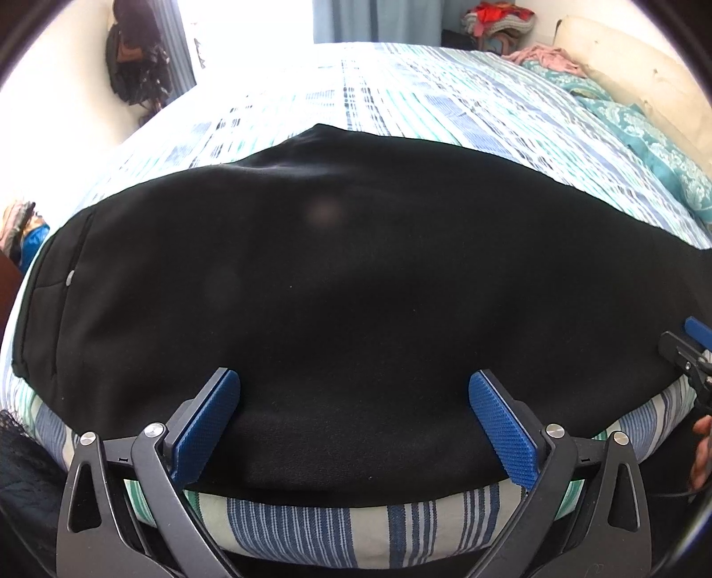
[INFO] 3D distance between the point at <519, 452> and the point at <359, 270>: 108mm.
[INFO] measured depth of the point at <221, 410>: 86mm.
[INFO] distance camera to the point at <372, 464>: 89mm.
[INFO] estimated 3D distance, the point at <372, 464> to the point at <209, 330>: 92mm.
[INFO] est. distance the point at <557, 196> to the point at <221, 410>: 244mm.
[INFO] the point at <519, 452> z distance from camera: 59mm.
